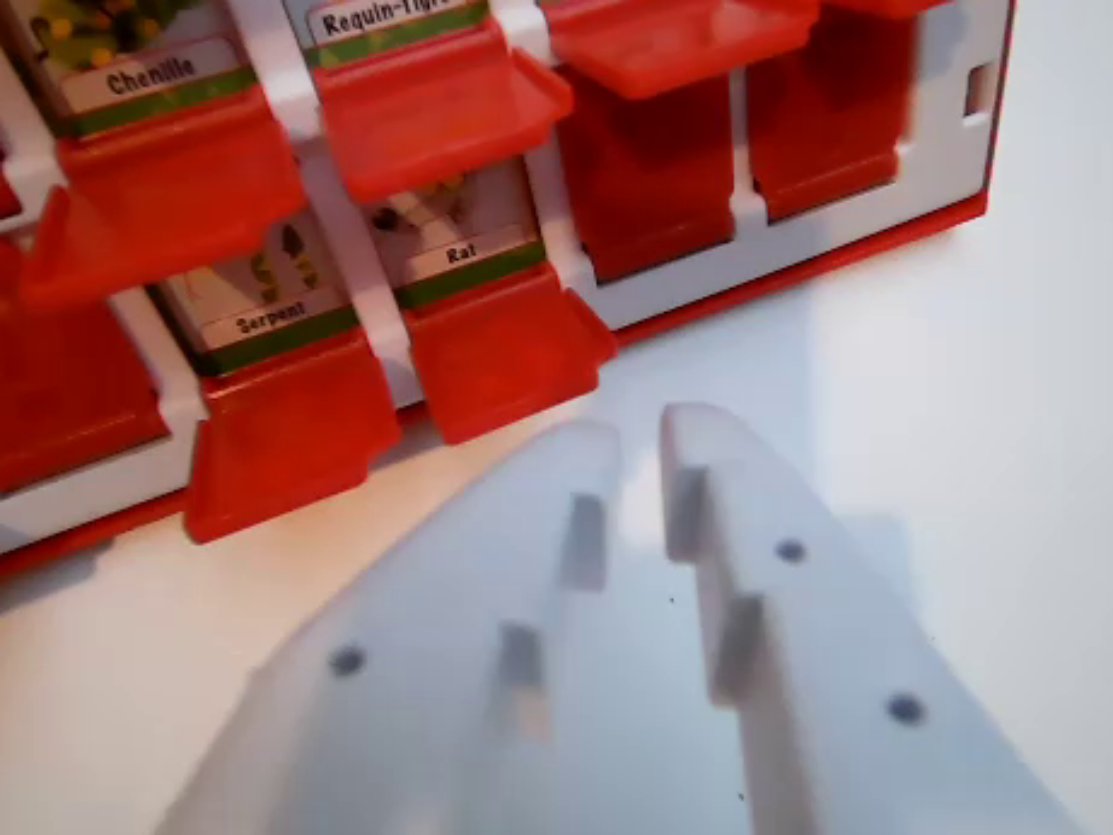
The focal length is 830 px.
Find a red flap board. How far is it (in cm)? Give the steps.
Position in the image: (300, 425)
Opposite edges: (193, 465), (389, 398)
Span in the image = √((389 − 193)² + (465 − 398)²) = 207 px
Real span ≈ 2.7 cm
Distance = focal length × real span / span in the image = 830 × 2.7 / 207 = 10.8 cm
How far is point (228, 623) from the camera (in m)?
0.139
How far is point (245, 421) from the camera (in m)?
0.119
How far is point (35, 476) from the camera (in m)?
0.121
